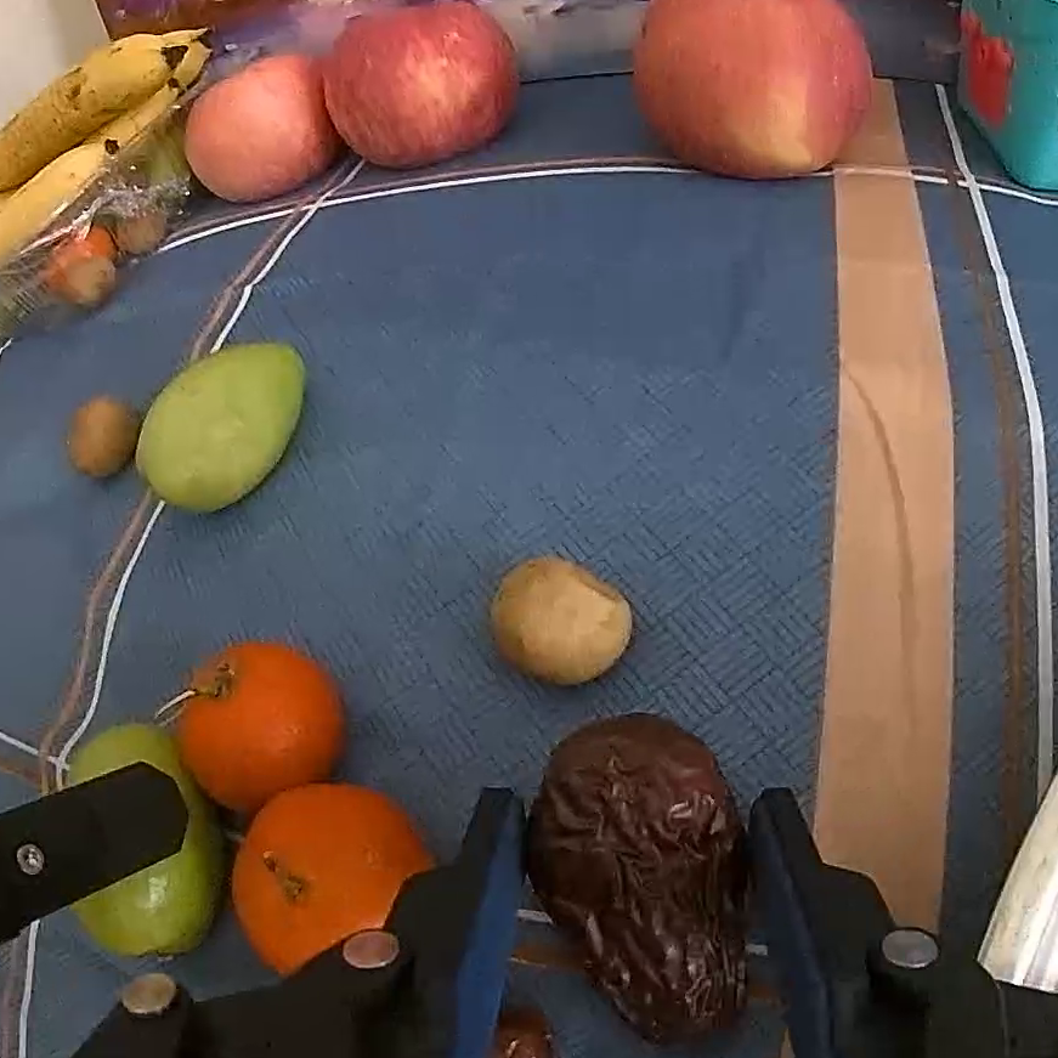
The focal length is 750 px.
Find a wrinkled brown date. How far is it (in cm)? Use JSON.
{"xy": [635, 860], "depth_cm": 10.7}
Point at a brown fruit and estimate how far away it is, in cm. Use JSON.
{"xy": [102, 433], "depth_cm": 19.2}
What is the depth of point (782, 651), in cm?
14.3
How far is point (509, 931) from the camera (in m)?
0.098
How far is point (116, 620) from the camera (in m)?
0.178
